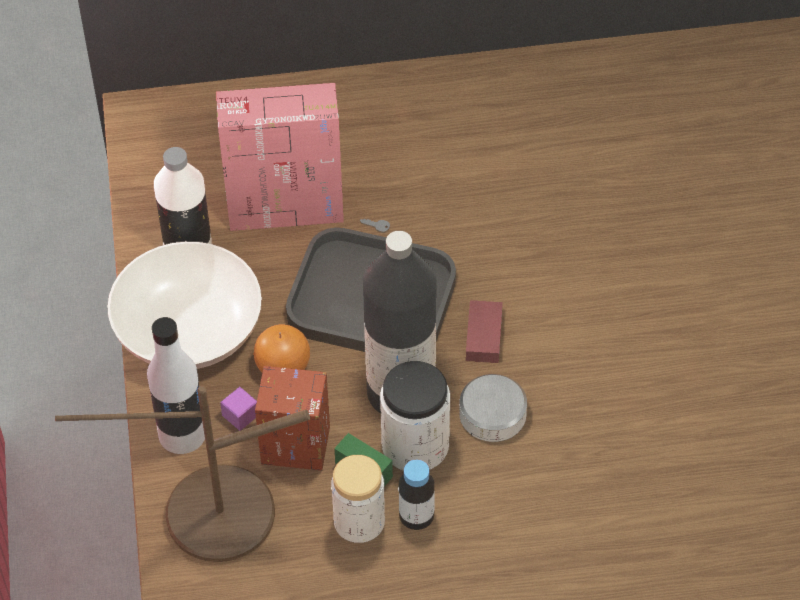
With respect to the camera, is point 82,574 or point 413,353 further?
point 82,574

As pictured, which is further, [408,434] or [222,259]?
[222,259]

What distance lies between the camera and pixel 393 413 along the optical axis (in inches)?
99.94

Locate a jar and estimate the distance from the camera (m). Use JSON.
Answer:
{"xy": [415, 414], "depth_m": 2.521}

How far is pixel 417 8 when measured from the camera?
2.96m

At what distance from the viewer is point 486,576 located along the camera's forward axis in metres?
2.54

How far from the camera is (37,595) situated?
353.0cm

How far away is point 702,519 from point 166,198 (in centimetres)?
79.6

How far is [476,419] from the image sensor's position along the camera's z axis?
103.59 inches

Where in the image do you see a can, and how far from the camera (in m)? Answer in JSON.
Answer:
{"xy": [493, 407], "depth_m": 2.642}

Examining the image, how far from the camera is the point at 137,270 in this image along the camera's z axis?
2770mm

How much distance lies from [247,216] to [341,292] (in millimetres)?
170

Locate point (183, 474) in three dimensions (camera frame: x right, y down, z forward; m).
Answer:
(-0.270, 0.218, 2.628)

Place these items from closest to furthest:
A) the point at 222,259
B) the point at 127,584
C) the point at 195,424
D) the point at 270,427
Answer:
the point at 270,427
the point at 195,424
the point at 222,259
the point at 127,584

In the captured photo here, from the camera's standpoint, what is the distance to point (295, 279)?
277.8 cm

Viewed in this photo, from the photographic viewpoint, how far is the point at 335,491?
2.50 meters

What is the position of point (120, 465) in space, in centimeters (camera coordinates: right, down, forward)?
(-48.8, 28.9, 368.1)

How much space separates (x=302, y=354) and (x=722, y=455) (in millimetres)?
543

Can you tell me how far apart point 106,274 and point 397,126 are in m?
1.12
